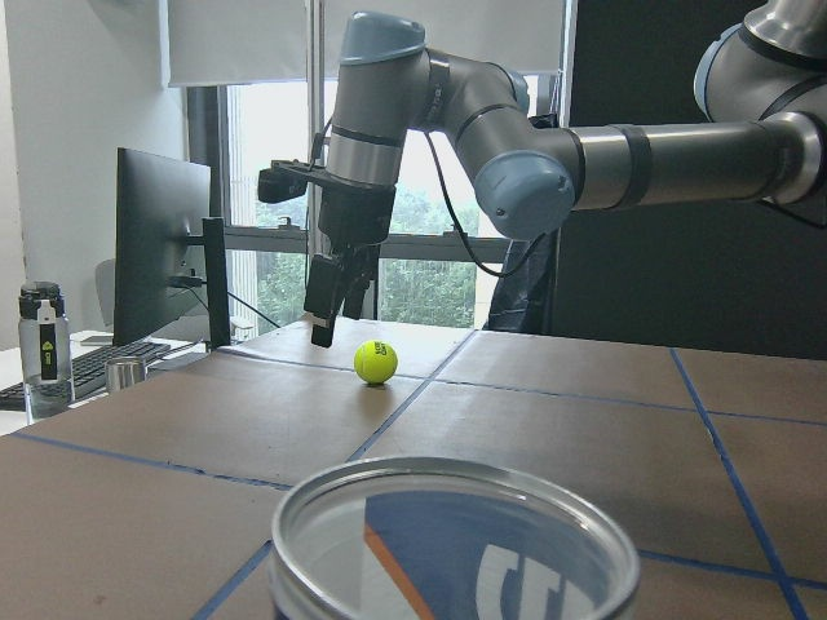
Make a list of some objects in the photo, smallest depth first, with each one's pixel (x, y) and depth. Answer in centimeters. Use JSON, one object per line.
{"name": "yellow tennis ball", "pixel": [375, 361], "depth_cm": 89.6}
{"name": "clear water bottle", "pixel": [44, 341], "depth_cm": 91.8}
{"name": "silver metal cup", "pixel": [122, 372], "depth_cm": 92.7}
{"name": "black computer monitor", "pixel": [169, 252], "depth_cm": 113.8}
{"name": "black keyboard", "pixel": [88, 370], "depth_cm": 120.5}

